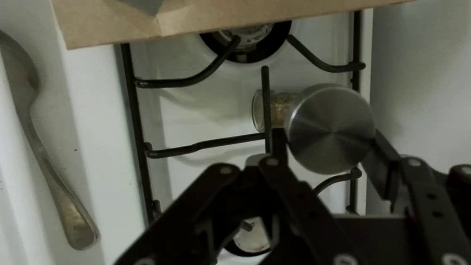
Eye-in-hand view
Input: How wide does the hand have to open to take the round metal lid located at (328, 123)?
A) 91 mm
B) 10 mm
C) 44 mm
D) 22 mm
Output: C
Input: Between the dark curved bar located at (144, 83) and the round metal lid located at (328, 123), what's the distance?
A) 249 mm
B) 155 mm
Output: B
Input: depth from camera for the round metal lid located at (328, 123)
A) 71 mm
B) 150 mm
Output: B
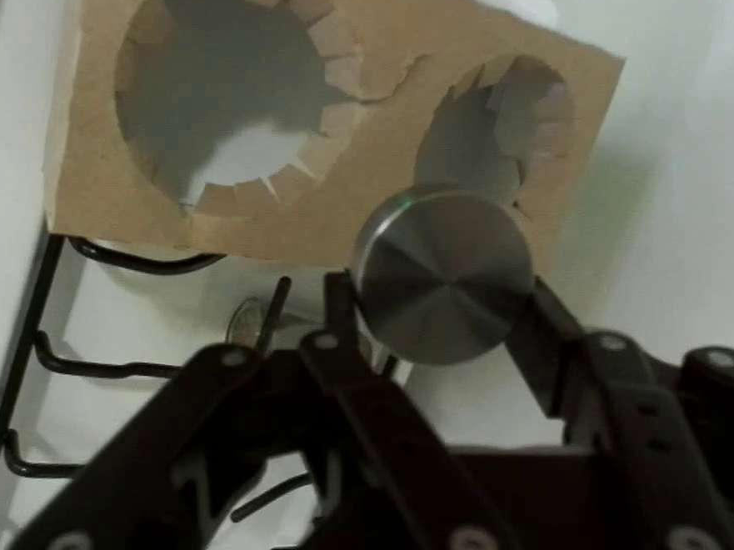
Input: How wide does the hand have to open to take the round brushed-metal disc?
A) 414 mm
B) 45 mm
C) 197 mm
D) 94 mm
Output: B
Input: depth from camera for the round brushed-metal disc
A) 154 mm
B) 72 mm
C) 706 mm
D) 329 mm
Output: A
